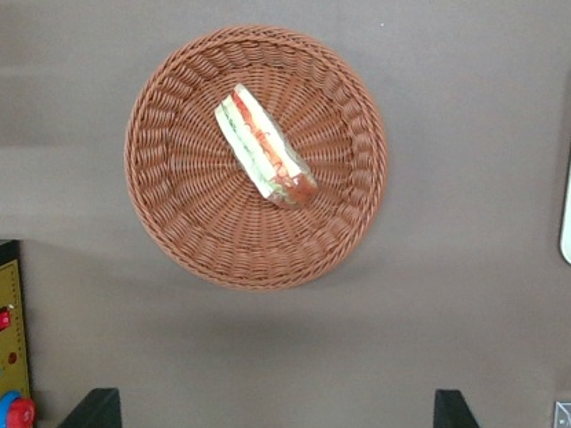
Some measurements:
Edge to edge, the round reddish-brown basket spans 29 cm.
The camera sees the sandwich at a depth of 54 cm.
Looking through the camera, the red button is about 61 cm away.
